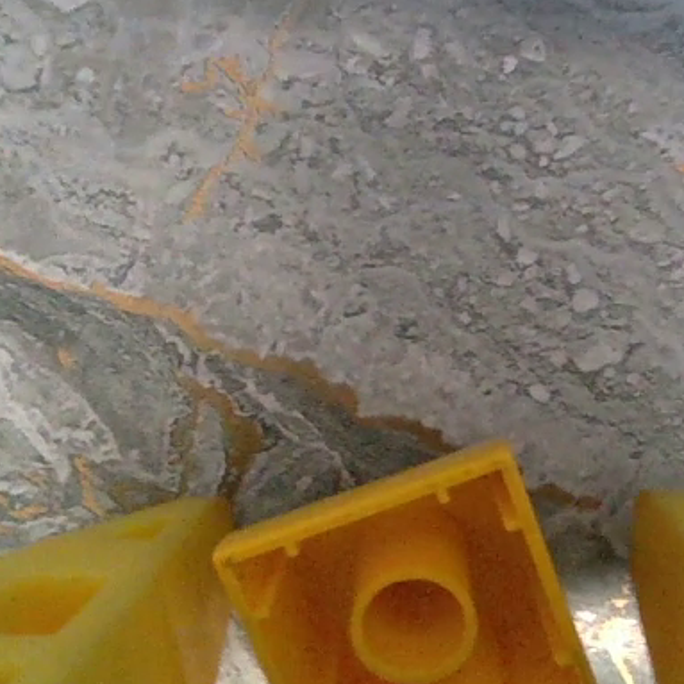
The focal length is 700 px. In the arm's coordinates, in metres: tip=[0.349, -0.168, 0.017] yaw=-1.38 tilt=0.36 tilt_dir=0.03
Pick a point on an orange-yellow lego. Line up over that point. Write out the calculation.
Orange-yellow lego: pixel (420, 536)
Where the gripper would land: (429, 532)
Error right in the picture ≈ -0.002 m
Error up in the picture ≈ 0.007 m
Picture right, in the arm's axes = (cos(yaw), sin(yaw)) = (cos(-1.38), sin(-1.38)) = (0.190, -0.982)
Picture up, in the arm's axes = (-sin(yaw), cos(yaw)) = (0.982, 0.190)
Move = error right * picture right + error up * picture up = -0.002 * (0.190, -0.982) + 0.007 * (0.982, 0.190) = (0.006, 0.003) m
Goal = tip + move = (0.349, -0.168) + (0.006, 0.003) = (0.355, -0.165) m
Distance to move = sqrt(0.006^2 + 0.003^2) = 0.007 m
Lined up to begin with (within 0.02 m)? 0.007 < 0.02, so yes
